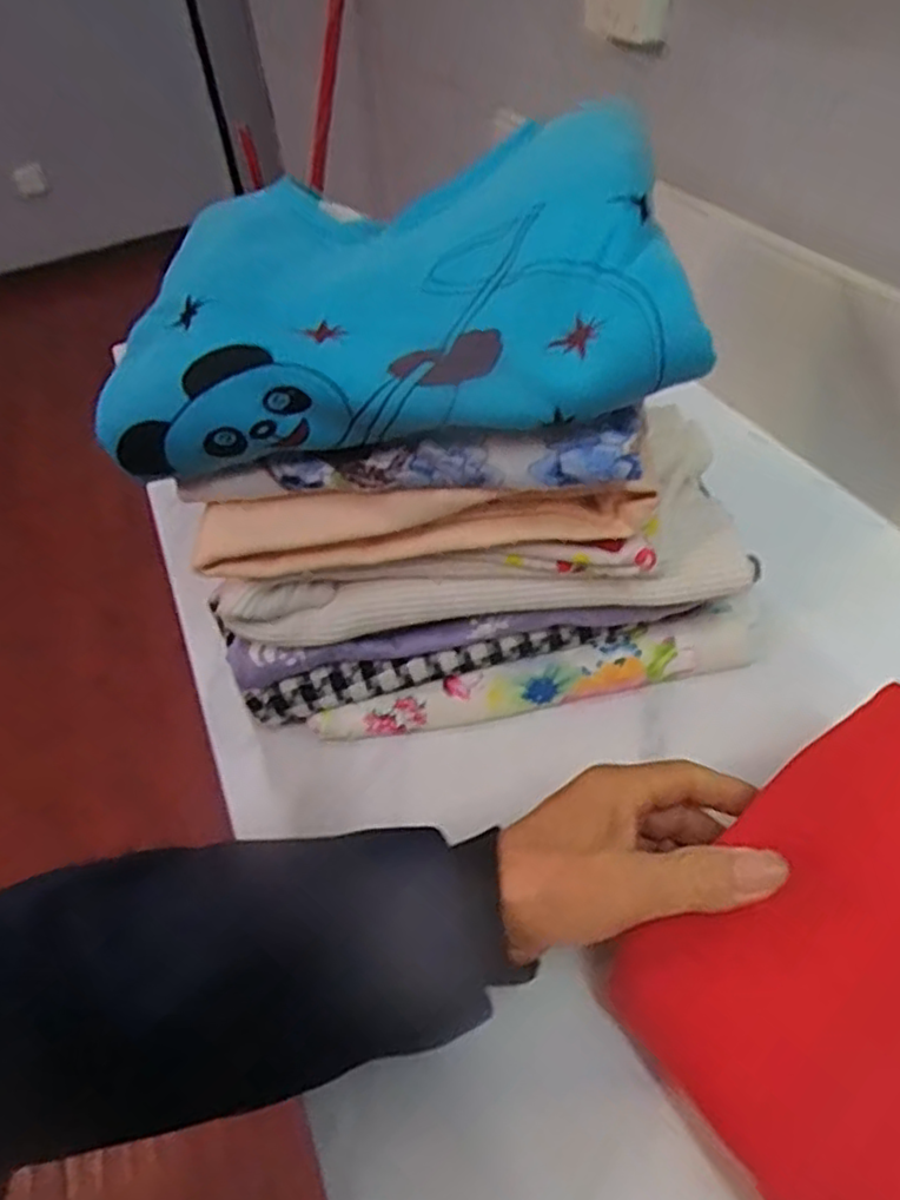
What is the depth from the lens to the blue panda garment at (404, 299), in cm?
37.4
